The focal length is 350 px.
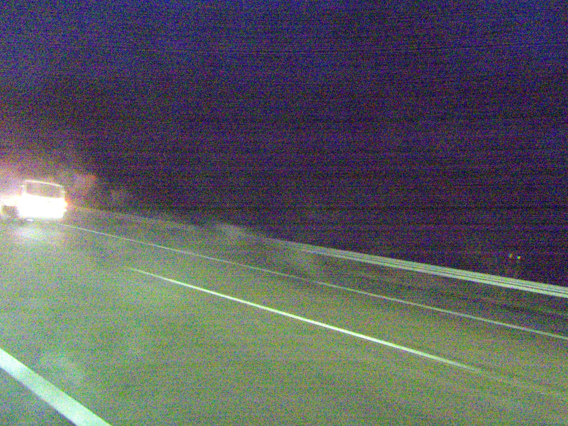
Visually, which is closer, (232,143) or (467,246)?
(467,246)

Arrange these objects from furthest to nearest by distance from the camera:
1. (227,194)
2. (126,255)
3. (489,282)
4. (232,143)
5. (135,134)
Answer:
(135,134) → (227,194) → (232,143) → (489,282) → (126,255)

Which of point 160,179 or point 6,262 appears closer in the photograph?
point 6,262

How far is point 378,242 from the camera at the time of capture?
18813mm

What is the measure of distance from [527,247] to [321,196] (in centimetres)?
1154

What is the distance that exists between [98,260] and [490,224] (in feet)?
53.0

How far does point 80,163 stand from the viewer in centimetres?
3491

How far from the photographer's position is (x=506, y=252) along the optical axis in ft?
58.5

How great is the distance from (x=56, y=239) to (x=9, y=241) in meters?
1.94

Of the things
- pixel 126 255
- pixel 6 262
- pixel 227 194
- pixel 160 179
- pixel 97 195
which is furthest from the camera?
pixel 97 195

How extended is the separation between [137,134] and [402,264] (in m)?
36.2

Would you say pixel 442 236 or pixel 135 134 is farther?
pixel 135 134

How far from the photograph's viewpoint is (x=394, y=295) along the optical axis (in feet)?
29.4

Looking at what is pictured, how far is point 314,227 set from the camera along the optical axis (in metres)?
21.5

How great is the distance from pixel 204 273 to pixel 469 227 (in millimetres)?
14541

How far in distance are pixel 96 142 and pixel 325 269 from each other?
24.6 m

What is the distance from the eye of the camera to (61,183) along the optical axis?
14.2 m

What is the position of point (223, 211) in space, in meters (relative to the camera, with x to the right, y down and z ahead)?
(-4.22, -0.13, 24.40)

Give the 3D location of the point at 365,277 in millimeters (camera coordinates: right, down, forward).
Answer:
(2987, 2276, 12715)

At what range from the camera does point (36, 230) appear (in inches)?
522

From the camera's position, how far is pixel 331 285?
9.63 meters

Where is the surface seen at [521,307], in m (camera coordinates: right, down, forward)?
(7.02, 2.68, 10.22)

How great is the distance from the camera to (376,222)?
18.6m
